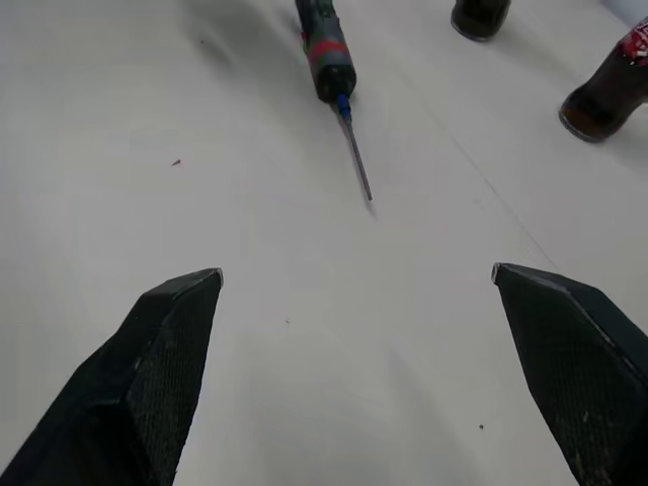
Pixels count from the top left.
Comparing the surface at column 351, row 203 with the surface at column 586, row 128, the nearer to the camera is the surface at column 351, row 203.
The surface at column 532, row 320 is at a depth of 3.3 inches.
The surface at column 178, row 289 has a depth from the camera of 3.1 inches.
In camera coordinates, the surface at column 547, row 380 has a depth of 3.1 inches.
The real-world distance between the surface at column 249, row 52 and the surface at column 586, row 128 is approximately 13.1 inches.
